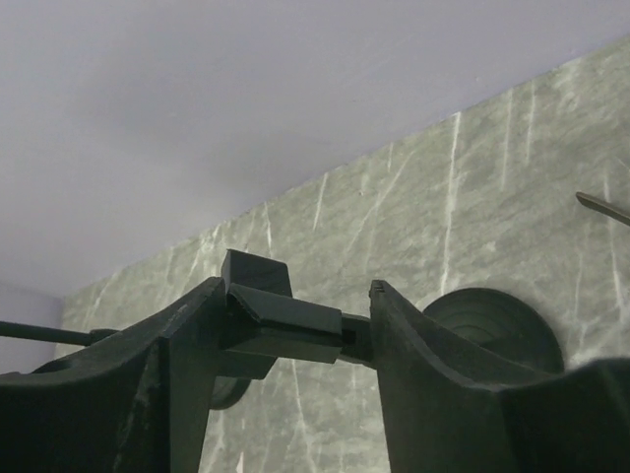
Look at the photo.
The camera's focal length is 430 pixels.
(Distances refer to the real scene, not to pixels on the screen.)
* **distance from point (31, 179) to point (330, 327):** 47.6cm
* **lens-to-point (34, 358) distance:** 76.6cm
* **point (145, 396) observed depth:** 8.0cm
